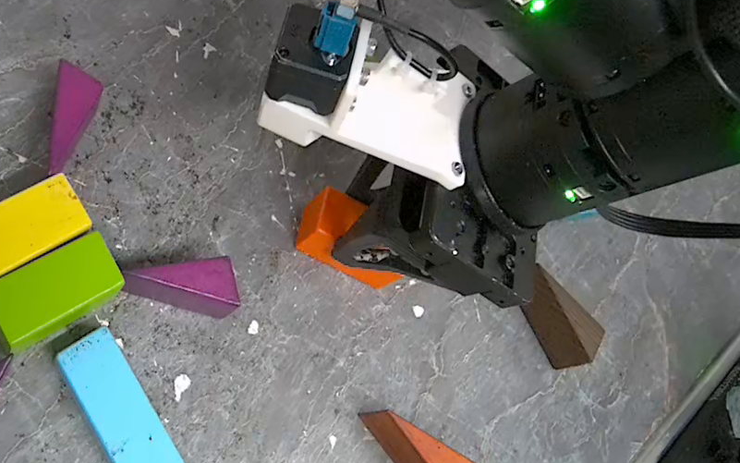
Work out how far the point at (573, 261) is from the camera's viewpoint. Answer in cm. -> The camera is 49.1 cm from the point at (573, 261).
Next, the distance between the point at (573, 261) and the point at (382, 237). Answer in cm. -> Just about 23.0 cm.
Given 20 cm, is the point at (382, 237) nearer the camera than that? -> no
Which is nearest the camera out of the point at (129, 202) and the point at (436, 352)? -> The point at (129, 202) is closer.
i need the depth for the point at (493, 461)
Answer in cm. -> It's roughly 39.8 cm from the lens.
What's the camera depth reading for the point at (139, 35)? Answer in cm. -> About 35.5 cm.
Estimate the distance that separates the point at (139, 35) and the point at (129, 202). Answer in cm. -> I'd say 10.4 cm.
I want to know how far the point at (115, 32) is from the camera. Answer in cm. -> 34.7 cm, roughly.
